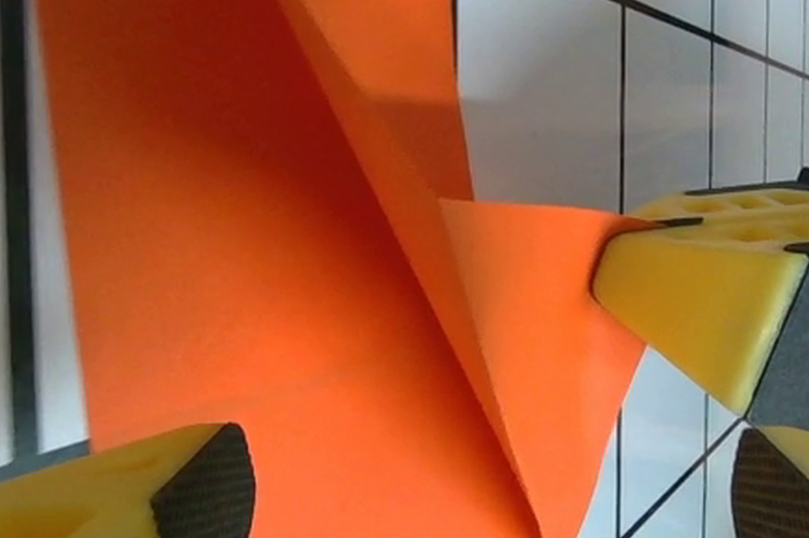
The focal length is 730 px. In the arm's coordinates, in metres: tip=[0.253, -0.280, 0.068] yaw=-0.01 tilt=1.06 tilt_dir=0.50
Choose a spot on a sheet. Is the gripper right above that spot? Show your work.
Sheet: at (226, 207)
Where the gripper would land: (207, 387)
Gap right in the image ≈ 0.005 m
Gap up in the image ≈ 0.031 m
Image right, in the arm's axes = (cos(yaw), sin(yaw)) = (cos(-0.01), sin(-0.01)) = (1.000, -0.010)
Image up, in the arm's axes = (-sin(yaw), cos(yaw)) = (0.010, 1.000)
Move = gap right · image right + gap up · image up = 0.005 · (1.000, -0.010) + 0.031 · (0.010, 1.000) = (0.005, 0.031) m
Goal = tip + move = (0.253, -0.280) + (0.005, 0.031) = (0.258, -0.249) m
Length of the move = √(0.005² + 0.031²) = 0.031 m
Lined up (within 0.02 m)? 0.031 ≥ 0.02, so no
